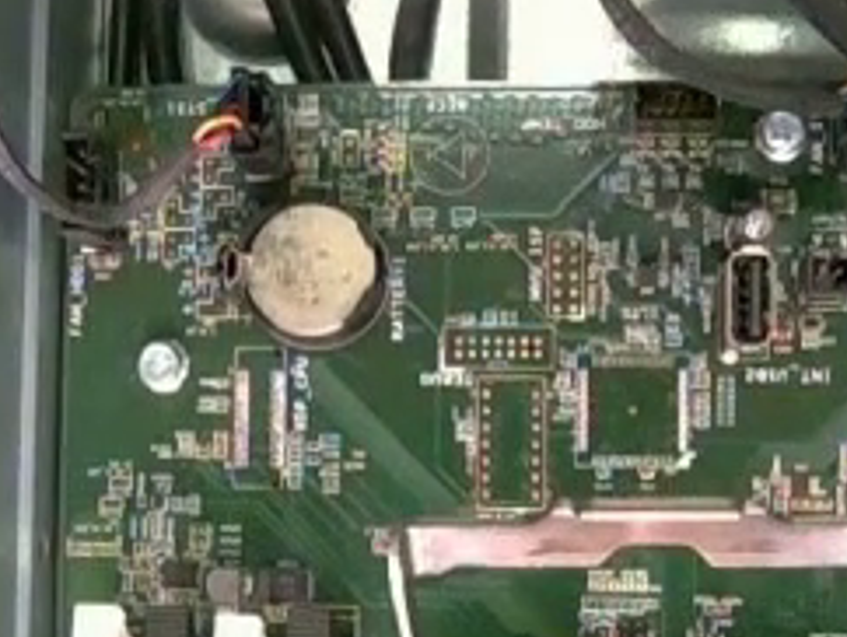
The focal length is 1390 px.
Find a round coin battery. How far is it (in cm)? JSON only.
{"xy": [306, 267], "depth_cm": 20.8}
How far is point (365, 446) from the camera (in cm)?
21.2
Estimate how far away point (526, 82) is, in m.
0.213
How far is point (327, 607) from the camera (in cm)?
19.8
